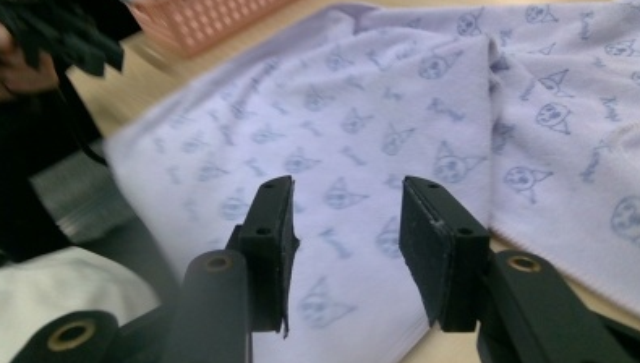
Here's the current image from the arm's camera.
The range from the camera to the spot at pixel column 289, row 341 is 0.190m.
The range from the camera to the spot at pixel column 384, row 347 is 0.176m.
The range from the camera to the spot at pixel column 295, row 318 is 0.198m.
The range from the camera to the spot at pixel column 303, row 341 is 0.188m.
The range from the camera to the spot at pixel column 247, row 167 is 0.299m.
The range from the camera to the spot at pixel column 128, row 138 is 0.379m.
